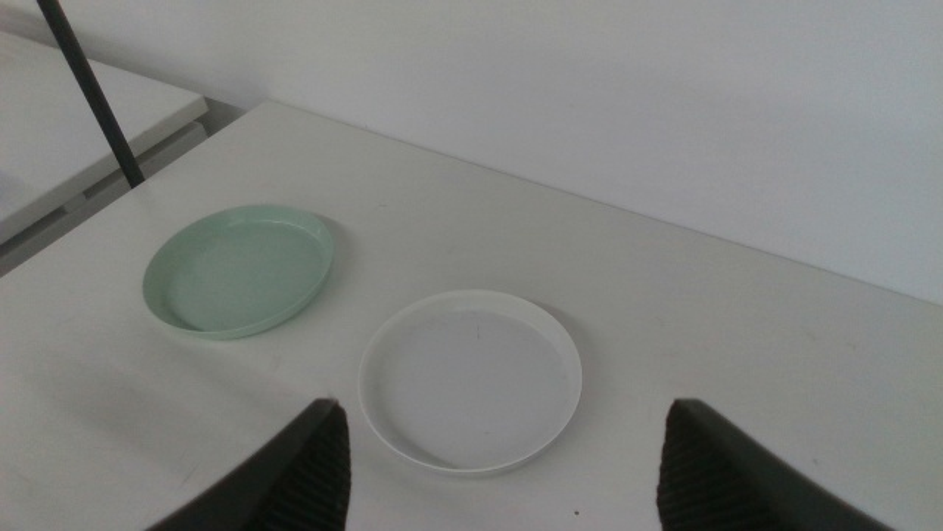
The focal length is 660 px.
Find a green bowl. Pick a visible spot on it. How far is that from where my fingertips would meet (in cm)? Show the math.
Where the fingertips would meet: pixel (502, 448), depth ≈ 11.9 cm
Green bowl: pixel (239, 269), depth ≈ 68.2 cm
Forward = object depth - fingertip depth = 68.2 - 11.9 = 56.3 cm
Right of the fingertips ≈ -23.5 cm
Down from the fingertips ≈ -3.2 cm
Total distance = √(forward² + right² + down²) = √(56.3² + (-23.5)² + (-3.2)²) = 61.1 cm
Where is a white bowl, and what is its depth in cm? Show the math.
Pixel: (472, 378)
Opposite edges: (358, 382), (582, 382)
Apparent size = 582 - 358 = 224 px
Physical size ≈ 18.4 cm
Depth = focal length · physical size / apparent size = 660 · 18.4 / 224 = 54.2 cm
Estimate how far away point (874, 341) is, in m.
0.564
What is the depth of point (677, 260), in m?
0.647
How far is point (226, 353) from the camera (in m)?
0.606
